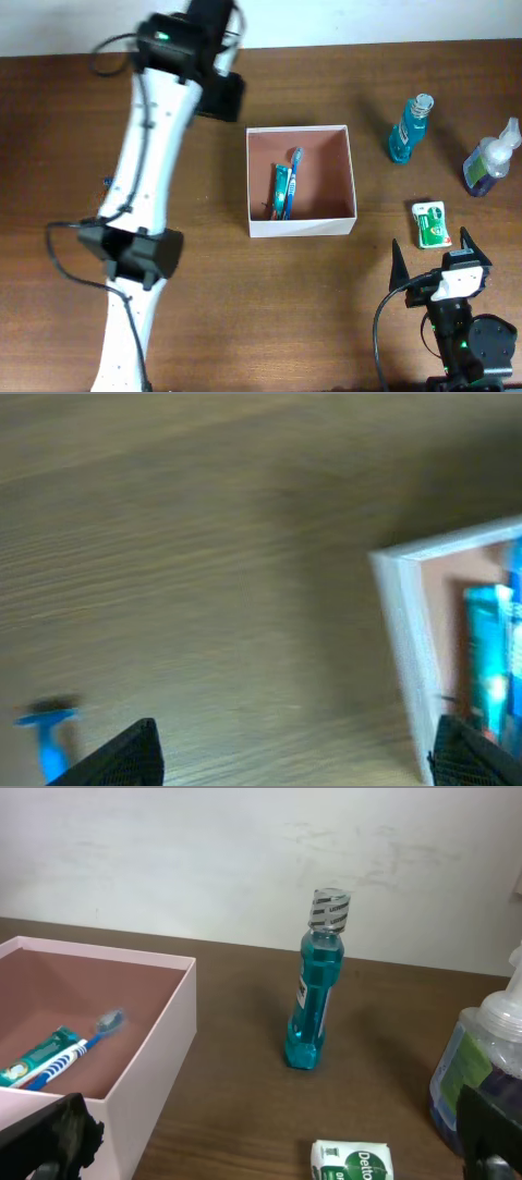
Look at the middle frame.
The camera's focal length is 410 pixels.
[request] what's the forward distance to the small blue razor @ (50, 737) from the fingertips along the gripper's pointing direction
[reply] That'd be 161 millimetres.
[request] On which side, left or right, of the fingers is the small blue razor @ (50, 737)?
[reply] From what I can see, left.
